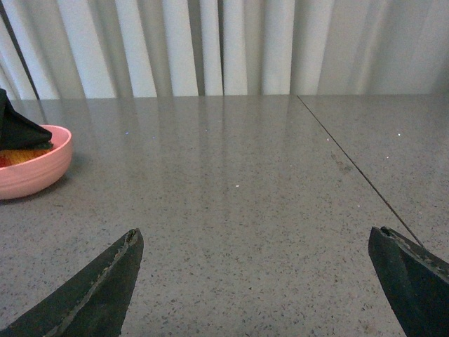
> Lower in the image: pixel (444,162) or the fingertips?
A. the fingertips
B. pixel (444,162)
A. the fingertips
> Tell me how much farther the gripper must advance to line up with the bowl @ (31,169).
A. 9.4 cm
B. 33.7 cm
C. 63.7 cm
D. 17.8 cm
D. 17.8 cm
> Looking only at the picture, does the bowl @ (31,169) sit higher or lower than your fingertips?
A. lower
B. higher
B. higher
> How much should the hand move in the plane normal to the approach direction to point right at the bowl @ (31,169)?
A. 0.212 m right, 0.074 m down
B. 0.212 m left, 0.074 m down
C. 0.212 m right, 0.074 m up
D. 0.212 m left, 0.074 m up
B. 0.212 m left, 0.074 m down
